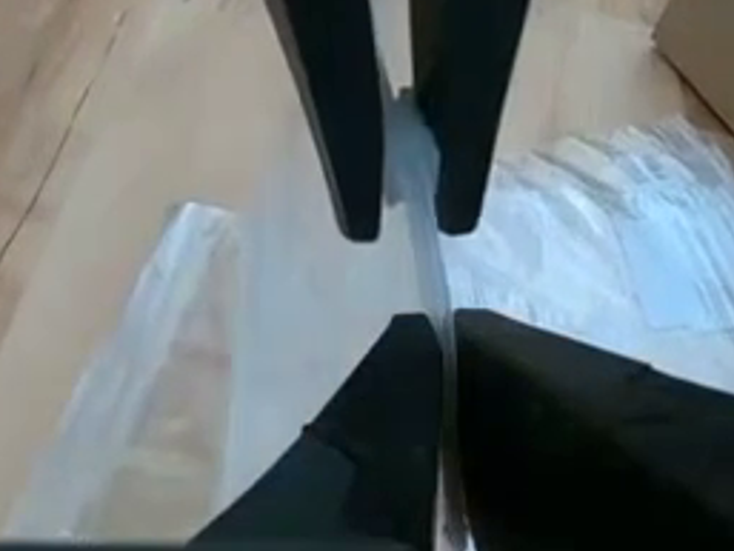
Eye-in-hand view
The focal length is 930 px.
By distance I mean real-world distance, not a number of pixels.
Length of the straight line joining the spot at pixel [546, 44] and the spot at pixel [127, 189]?
19.4 centimeters
Is the separation between the spot at pixel [67, 9] and the camera under 69 centimeters?
yes
Is the spot at pixel [546, 44] nearer the camera than the spot at pixel [147, 258], or is it the reverse?
the spot at pixel [147, 258]
What's the distance to the spot at pixel [484, 89] from the camera position?
11.8 centimeters
Which object, the spot at pixel [127, 189] or the spot at pixel [572, 47], has more distance to the camera?
the spot at pixel [572, 47]
How far into the scene is the spot at pixel [152, 381], counting from the camera?
26.4 centimeters
what is distance between the spot at pixel [572, 47] and the spot at pixel [484, 89]
29.6 centimeters
I want to know how far the spot at pixel [152, 381] is from the spot at pixel [67, 9].
16.9 centimeters
